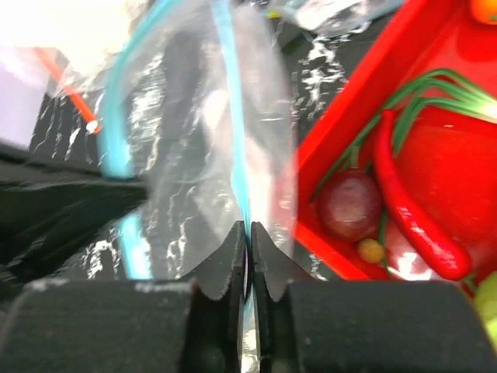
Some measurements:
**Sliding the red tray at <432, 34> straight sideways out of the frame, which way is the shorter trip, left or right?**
right

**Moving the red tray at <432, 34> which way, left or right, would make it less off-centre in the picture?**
left

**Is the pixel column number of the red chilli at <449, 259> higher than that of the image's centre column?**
yes

